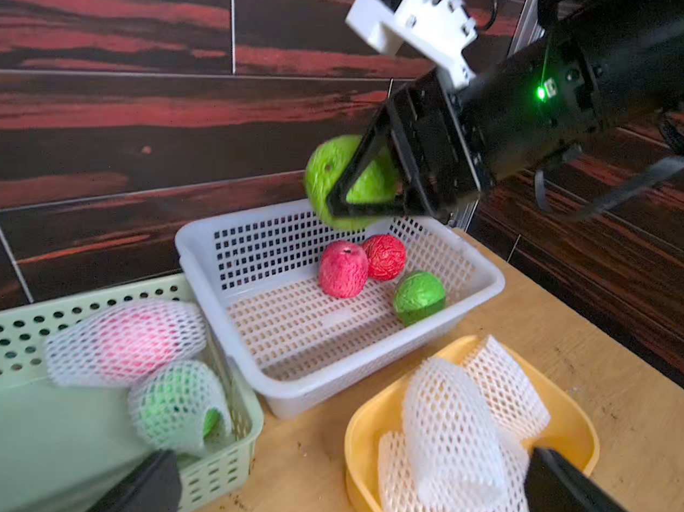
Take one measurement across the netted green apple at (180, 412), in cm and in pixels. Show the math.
Actual size: about 7.9 cm
Endpoints: (138, 436), (223, 389)
Size in pixels = sqrt((223 - 138)^2 + (436 - 389)^2) = 97 px
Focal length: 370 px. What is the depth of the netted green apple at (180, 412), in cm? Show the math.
Depth = focal length * actual size / size in pixels = 370 * 7.9 / 97 = 30.1 cm
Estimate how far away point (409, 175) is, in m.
0.19
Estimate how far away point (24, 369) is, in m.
0.35
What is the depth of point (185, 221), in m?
0.44
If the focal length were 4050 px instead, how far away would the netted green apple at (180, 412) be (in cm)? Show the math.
Depth = focal length * actual size / size in pixels = 4050 * 7.9 / 97 = 329.8 cm
